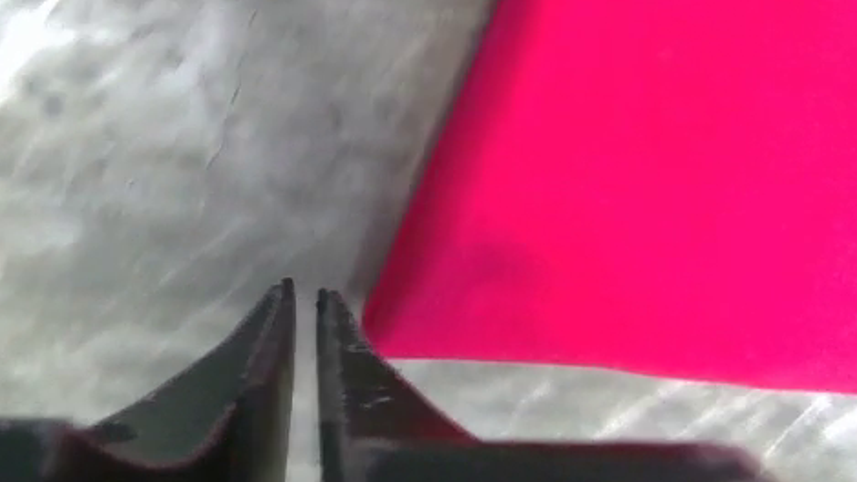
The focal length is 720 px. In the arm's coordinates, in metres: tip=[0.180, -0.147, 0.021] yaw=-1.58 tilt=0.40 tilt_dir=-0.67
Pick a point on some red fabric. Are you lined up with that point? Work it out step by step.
Red fabric: pixel (671, 187)
Going straight down, the gripper lands at: (291, 262)
Offset right in the image ~ 0.087 m
Offset up in the image ~ 0.014 m
Image right, in the arm's axes = (cos(yaw), sin(yaw)) = (cos(-1.58), sin(-1.58)) = (-0.009, -1.000)
Image up, in the arm's axes = (-sin(yaw), cos(yaw)) = (1.000, -0.009)
Move = offset right * image right + offset up * image up = 0.087 * (-0.009, -1.000) + 0.014 * (1.000, -0.009) = (0.013, -0.087) m
New position = tip + move = (0.180, -0.147) + (0.013, -0.087) = (0.193, -0.234) m
Length of the move = sqrt(0.013**2 + (-0.087)**2) = 0.088 m
Lined up (within 0.02 m)? 0.088 >= 0.02, so no
